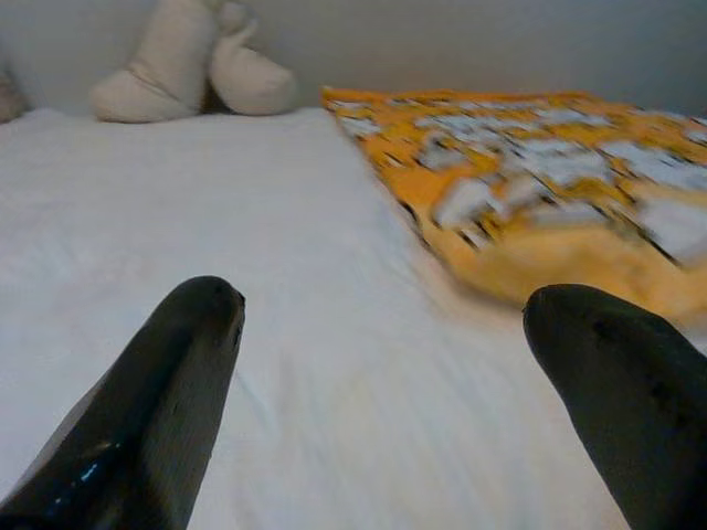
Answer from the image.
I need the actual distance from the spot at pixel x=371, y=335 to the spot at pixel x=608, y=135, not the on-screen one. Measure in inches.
28.2
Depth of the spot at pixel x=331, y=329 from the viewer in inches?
11.8
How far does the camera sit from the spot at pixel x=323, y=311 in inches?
12.5
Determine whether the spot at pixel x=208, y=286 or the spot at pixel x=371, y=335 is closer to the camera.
spot at pixel x=208, y=286
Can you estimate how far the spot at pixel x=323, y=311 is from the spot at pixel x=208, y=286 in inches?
8.9
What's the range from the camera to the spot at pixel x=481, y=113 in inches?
39.2
